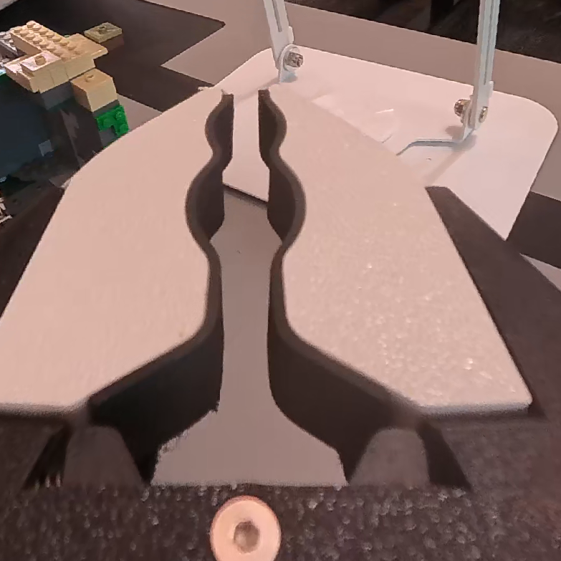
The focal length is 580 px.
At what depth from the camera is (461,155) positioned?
0.342 meters

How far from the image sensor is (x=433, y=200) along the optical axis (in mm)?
94

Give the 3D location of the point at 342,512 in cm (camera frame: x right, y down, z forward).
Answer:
(0.5, 1.9, 5.8)

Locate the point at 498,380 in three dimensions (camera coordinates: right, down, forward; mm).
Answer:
(25, 10, 73)

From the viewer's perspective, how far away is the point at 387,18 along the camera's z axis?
74.36 inches

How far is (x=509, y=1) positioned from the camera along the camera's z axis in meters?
1.909

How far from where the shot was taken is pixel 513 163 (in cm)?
33.5

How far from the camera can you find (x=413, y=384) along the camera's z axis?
72mm

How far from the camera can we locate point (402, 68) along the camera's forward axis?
41.7 cm

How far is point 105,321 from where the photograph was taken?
0.248ft

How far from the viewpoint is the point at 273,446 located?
248 millimetres
